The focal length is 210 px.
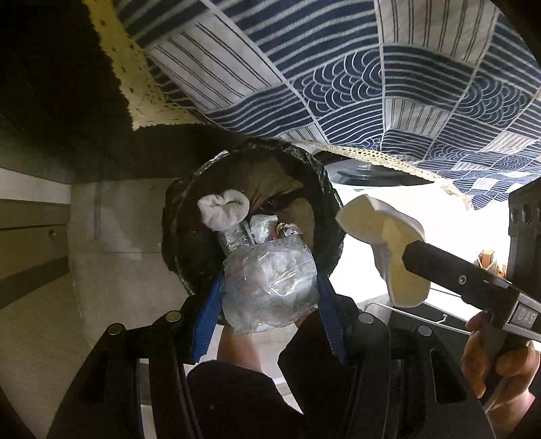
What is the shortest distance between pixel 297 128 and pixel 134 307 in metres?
0.883

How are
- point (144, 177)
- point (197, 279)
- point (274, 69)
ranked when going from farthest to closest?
point (144, 177)
point (197, 279)
point (274, 69)

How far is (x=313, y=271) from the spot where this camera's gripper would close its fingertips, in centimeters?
3.2

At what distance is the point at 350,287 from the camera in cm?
102.8

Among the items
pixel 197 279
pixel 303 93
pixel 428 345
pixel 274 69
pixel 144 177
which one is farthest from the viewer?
pixel 144 177

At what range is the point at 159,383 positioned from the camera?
4.2cm

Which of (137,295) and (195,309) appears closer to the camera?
(195,309)

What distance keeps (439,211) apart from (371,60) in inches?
59.45

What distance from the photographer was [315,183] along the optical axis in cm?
29.3

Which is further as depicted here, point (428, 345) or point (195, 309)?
point (195, 309)

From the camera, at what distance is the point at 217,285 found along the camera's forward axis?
10.7 centimetres

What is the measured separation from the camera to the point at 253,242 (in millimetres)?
353

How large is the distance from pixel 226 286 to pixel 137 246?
2.457 feet

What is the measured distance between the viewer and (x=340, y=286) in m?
1.006

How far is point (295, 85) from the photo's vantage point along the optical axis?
0.124m

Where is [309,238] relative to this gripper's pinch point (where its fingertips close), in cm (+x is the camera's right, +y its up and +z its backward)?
(6.4, 1.3, -21.7)

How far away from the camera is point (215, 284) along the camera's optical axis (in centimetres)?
10.5

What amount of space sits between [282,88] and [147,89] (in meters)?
0.131

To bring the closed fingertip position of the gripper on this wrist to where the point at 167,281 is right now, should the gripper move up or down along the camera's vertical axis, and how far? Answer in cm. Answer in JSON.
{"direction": "down", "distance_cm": 18.4}

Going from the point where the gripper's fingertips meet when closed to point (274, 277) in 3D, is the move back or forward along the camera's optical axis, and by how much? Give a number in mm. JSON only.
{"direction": "back", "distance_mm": 30}

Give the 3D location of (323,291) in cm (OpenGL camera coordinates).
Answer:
(2.7, -3.4, -10.2)

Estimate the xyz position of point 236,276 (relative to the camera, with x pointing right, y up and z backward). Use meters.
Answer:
(-0.018, -0.026, -0.104)

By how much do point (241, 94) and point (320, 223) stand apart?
0.241m

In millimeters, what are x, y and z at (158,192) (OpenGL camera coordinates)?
(-420, 122, -689)

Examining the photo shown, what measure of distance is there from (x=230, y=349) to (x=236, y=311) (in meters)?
0.486

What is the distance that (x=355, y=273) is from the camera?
40.49 inches

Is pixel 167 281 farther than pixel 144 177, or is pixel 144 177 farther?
pixel 167 281
